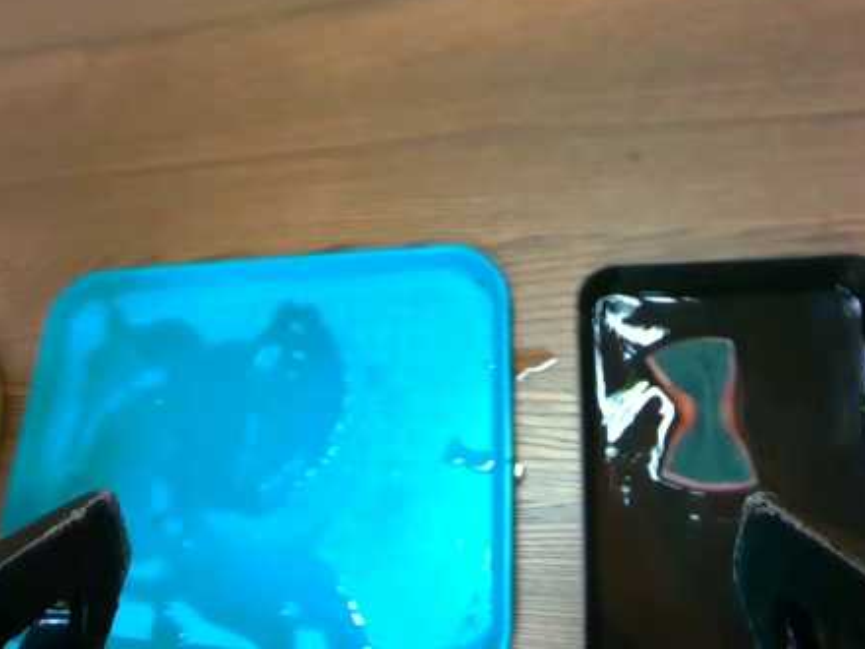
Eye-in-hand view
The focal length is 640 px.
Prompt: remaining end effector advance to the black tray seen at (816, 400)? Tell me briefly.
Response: The black tray seen at (816, 400) is 26.1 centimetres ahead.

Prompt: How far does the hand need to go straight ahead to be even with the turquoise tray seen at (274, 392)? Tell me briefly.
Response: About 34.7 centimetres.

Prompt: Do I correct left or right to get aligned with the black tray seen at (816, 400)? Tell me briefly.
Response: It's right for the black tray seen at (816, 400).

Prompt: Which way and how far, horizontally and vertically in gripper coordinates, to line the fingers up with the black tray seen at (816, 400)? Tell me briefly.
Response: It's 24.0 centimetres right and 15.4 centimetres down.

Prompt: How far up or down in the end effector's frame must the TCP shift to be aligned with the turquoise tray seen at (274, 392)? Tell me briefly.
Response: You'd move 20.5 centimetres down.

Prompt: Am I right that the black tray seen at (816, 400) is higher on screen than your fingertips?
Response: Yes.

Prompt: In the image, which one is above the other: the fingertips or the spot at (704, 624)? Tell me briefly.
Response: The fingertips appear above the spot at (704, 624) in the image.

